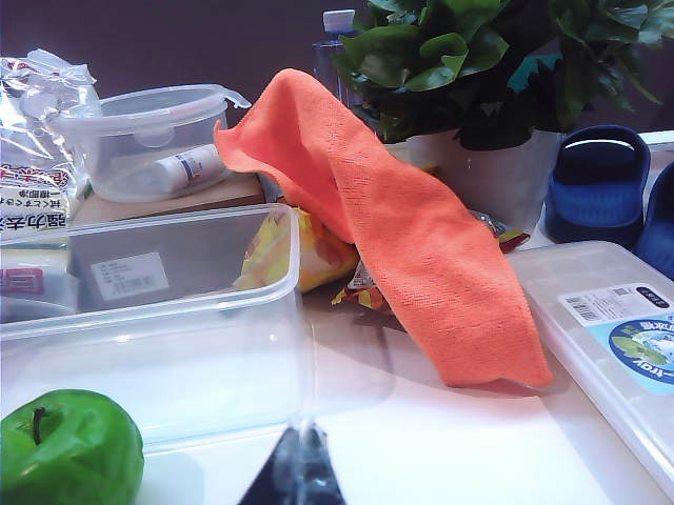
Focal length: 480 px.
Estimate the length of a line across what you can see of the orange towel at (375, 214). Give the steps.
Real span ≈ 30.9 cm
Edges: (259, 99), (545, 383)
Apparent span = sqrt((545 - 259)^2 + (383 - 99)^2) = 403 px
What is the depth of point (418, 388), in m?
0.330
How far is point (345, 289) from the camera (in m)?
0.387
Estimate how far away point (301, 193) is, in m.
0.377
